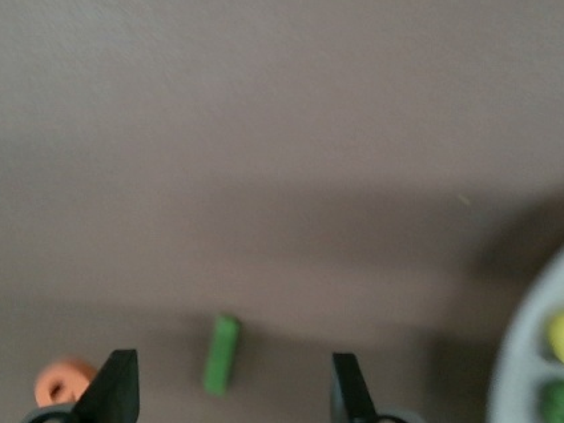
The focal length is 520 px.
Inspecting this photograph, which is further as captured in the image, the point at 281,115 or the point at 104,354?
the point at 104,354

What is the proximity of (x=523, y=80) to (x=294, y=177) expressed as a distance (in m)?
0.093

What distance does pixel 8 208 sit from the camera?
20.9cm

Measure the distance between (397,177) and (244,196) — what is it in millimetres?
60

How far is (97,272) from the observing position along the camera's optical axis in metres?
0.212

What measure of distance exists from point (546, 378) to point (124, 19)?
215 mm

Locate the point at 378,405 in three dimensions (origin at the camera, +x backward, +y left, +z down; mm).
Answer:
(-217, -40, 80)

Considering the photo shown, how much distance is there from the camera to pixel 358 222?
0.204 meters

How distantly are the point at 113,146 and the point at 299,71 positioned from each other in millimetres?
79

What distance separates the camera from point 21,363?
0.724 ft

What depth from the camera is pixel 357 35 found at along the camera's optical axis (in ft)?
0.629

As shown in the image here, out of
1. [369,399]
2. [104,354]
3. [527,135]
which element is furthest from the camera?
[104,354]

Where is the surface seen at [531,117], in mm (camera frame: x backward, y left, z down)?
(-194, -94, -35)

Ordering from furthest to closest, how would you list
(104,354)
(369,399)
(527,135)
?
1. (104,354)
2. (527,135)
3. (369,399)

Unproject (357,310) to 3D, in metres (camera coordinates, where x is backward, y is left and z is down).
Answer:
(-0.210, -0.030, 0.040)

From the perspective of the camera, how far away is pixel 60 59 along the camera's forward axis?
0.198 meters

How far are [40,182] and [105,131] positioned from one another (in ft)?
0.115

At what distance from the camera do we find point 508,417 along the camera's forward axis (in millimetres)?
194

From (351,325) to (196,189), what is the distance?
3.28 inches

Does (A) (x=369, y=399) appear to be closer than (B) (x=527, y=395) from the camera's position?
Yes

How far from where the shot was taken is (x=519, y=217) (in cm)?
20.0

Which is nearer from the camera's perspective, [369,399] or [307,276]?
[369,399]

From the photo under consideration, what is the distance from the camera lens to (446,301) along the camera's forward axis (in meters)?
0.207
